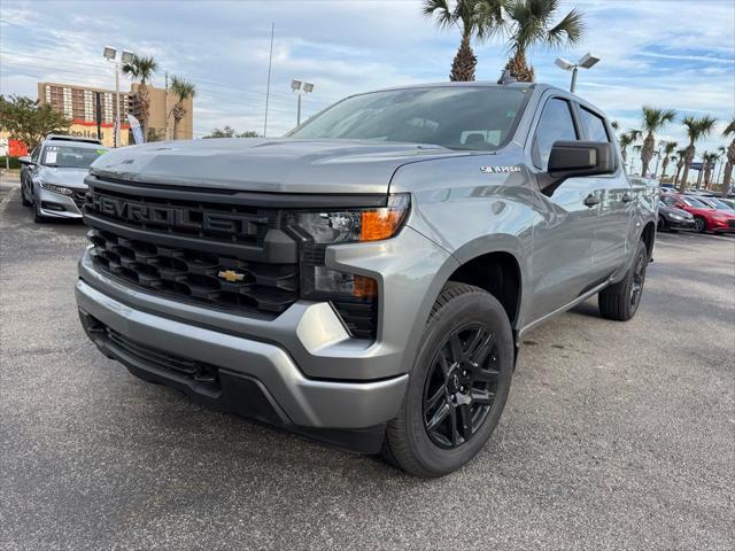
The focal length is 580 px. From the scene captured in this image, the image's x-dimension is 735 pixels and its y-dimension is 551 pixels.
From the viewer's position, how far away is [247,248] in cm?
200

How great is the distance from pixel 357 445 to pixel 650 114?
1789 inches

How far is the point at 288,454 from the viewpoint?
269 cm

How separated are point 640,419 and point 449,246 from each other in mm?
1899

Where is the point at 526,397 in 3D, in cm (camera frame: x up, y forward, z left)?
(-74, 352, -96)

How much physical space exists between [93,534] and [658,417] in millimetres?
2942

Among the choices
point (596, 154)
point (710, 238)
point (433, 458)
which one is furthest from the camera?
point (710, 238)

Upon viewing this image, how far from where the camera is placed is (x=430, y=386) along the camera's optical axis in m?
2.42

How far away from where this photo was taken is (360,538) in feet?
6.98

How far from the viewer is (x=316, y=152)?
7.26 ft

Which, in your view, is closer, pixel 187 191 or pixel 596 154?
pixel 187 191

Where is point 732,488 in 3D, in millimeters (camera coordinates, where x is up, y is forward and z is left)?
(-948, 2588, -1622)

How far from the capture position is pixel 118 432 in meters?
2.85

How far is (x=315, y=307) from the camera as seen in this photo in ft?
6.39

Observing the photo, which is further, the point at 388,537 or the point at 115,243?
the point at 115,243

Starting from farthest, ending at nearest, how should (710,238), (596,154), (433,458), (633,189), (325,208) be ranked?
(710,238) > (633,189) > (596,154) > (433,458) > (325,208)

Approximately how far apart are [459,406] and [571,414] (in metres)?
1.11

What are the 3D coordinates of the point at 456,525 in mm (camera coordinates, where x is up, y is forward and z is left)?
(-957, 2229, -341)

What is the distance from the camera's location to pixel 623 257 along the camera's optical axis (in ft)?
15.4

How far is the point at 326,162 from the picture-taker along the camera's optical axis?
6.68ft

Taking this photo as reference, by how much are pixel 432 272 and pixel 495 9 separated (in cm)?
1716

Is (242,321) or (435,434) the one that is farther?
(435,434)

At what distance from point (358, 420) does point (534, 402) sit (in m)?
1.81
